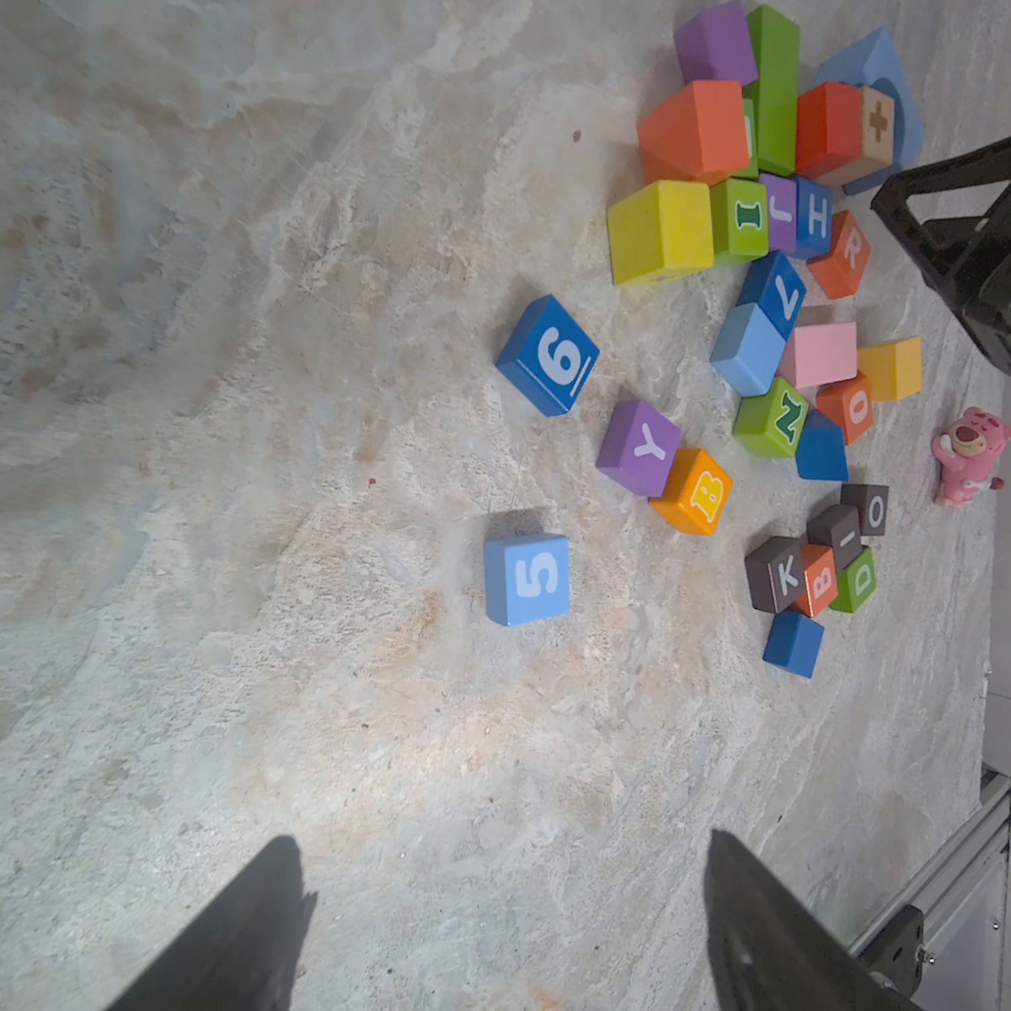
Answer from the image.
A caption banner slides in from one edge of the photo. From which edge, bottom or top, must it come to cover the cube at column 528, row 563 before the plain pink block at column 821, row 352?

Bottom.

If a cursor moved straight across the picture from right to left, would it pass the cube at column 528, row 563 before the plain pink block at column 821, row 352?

No.

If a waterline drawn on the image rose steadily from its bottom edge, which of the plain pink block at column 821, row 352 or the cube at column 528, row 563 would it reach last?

The plain pink block.

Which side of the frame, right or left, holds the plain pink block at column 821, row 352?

Right.

